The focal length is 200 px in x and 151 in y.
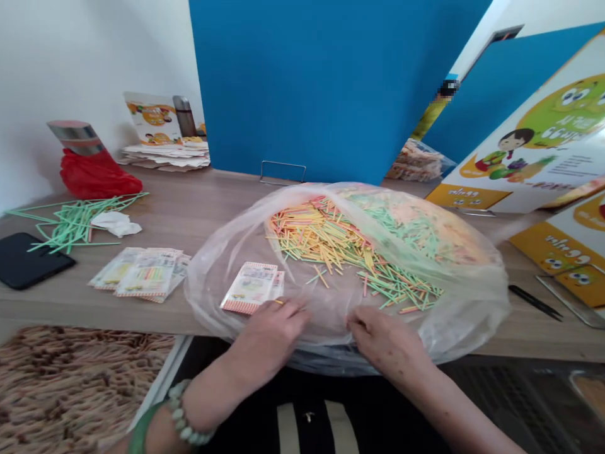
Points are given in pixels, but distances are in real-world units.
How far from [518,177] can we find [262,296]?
2.907 ft

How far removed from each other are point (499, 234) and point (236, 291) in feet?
3.661

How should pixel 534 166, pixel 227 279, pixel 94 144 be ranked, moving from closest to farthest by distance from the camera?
1. pixel 227 279
2. pixel 94 144
3. pixel 534 166

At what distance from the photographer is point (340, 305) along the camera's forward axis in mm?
357

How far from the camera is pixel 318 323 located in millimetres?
331

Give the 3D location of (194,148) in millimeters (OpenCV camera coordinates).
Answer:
(-410, -395, 726)

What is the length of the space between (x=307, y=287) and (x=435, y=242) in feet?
1.154

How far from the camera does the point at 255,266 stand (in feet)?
1.229

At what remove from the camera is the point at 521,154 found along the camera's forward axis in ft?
1.846

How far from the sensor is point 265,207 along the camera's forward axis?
0.459 meters

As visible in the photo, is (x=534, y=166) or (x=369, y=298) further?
(x=534, y=166)

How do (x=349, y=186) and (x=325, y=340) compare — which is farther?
(x=349, y=186)

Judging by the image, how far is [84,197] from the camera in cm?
46.7

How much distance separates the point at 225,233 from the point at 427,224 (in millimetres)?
508

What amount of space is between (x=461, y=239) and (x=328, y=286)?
0.414 metres

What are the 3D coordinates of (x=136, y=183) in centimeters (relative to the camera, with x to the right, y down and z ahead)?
(-43.5, -15.3, 49.7)

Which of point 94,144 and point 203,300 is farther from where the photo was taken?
point 94,144

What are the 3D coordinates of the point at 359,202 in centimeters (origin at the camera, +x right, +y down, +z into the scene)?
(14.5, -8.3, 50.6)

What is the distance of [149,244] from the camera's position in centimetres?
39.6

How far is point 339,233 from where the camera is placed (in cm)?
46.4

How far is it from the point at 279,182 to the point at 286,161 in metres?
0.092

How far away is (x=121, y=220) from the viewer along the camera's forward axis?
41.8 centimetres

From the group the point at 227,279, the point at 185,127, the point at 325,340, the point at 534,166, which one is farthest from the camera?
the point at 185,127
